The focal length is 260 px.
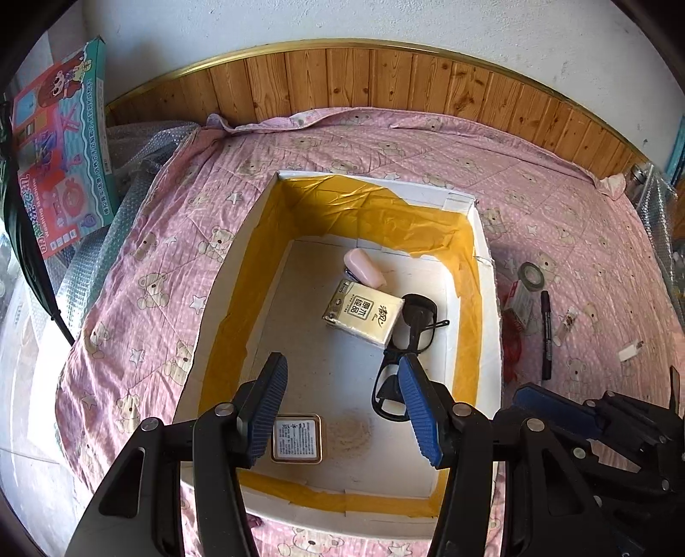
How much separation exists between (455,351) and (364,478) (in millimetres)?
168

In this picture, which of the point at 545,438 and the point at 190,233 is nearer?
the point at 545,438

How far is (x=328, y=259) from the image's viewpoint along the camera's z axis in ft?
1.13

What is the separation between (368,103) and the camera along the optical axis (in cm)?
49.4

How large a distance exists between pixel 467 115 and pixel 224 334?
26.62 inches

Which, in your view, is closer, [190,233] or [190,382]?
[190,382]

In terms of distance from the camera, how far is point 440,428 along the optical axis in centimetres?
7.0

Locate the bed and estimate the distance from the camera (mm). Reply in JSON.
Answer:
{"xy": [385, 142], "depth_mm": 489}

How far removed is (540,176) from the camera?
0.48 meters

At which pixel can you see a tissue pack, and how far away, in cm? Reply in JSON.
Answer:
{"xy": [364, 313], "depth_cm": 27.6}

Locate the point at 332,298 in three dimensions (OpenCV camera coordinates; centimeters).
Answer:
(-1.1, 0.9, 29.0)

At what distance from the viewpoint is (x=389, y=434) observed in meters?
0.24

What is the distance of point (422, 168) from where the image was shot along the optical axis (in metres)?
0.46

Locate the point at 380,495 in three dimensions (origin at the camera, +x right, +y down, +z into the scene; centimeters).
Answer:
(3.8, 20.5, 20.3)

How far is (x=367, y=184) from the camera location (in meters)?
0.26

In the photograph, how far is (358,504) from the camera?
0.528 ft

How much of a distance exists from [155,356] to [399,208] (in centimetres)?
36.3

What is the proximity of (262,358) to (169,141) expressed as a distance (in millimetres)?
495

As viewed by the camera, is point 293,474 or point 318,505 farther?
point 293,474
